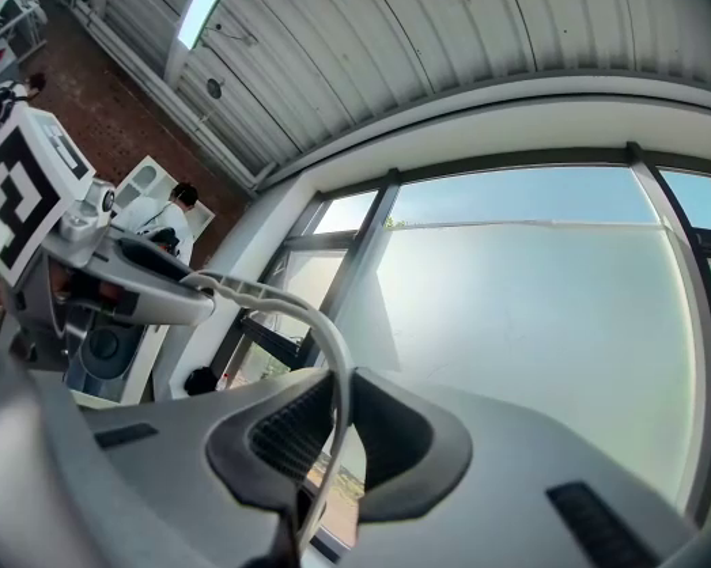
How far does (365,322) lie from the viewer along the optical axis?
102.4 cm

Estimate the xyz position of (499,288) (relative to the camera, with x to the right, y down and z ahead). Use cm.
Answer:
(58.8, 2.7, 74.6)

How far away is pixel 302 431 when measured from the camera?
0.08 meters

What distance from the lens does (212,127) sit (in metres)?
1.84

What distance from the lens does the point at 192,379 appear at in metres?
1.22

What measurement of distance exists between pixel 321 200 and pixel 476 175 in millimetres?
1487

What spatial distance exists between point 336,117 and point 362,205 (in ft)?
2.81

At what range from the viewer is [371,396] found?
0.291 ft

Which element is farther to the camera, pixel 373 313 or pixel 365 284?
pixel 365 284

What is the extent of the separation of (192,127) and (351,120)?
1816mm

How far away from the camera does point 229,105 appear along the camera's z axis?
5.036 ft

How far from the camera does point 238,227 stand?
216.0cm

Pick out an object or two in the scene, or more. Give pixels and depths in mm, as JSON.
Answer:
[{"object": "handle", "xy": [332, 334], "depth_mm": 106}]

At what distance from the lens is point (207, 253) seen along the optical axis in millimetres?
2178

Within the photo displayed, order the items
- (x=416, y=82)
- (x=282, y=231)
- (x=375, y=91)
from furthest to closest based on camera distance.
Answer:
1. (x=282, y=231)
2. (x=375, y=91)
3. (x=416, y=82)

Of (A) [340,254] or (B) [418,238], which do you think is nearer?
(B) [418,238]

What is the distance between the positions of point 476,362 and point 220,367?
169.1 cm

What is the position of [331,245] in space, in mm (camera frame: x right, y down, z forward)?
(-178, -281, 1462)
